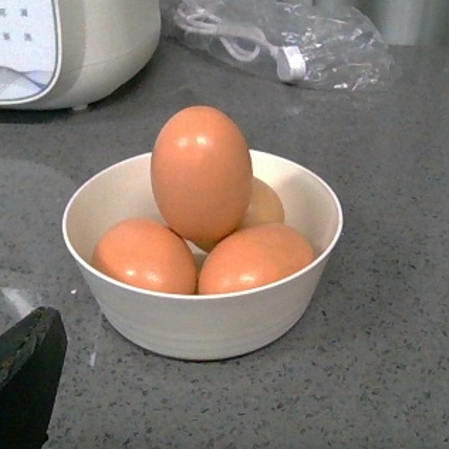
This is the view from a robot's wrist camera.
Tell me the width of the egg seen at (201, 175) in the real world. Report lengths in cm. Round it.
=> About 4 cm.
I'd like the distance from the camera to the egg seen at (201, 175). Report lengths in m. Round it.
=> Its depth is about 0.22 m.
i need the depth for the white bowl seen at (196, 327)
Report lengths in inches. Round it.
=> 8 in.
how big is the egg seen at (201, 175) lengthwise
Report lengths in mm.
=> I'd say 60 mm.
